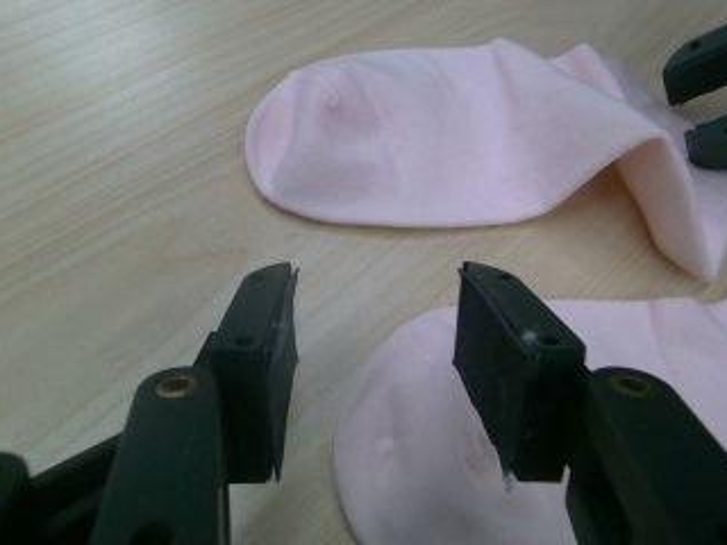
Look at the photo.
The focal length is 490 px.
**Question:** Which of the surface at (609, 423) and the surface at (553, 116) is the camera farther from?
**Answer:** the surface at (553, 116)

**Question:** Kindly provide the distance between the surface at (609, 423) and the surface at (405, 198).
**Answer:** 0.108 meters

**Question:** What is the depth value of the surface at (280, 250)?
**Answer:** 0.148 meters

